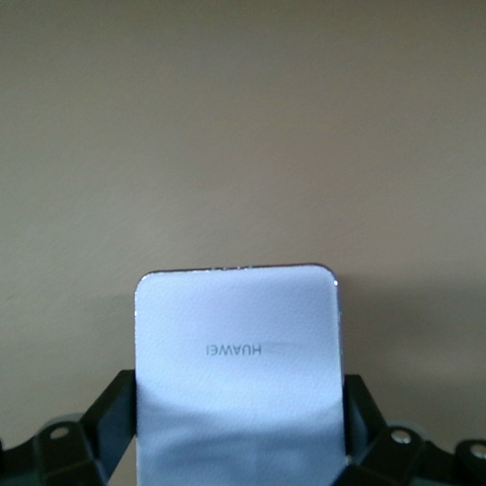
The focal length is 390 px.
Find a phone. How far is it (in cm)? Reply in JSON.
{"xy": [240, 354], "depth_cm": 13.8}
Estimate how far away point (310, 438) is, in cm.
13.4
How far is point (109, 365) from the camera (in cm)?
20.0
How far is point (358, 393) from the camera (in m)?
0.132
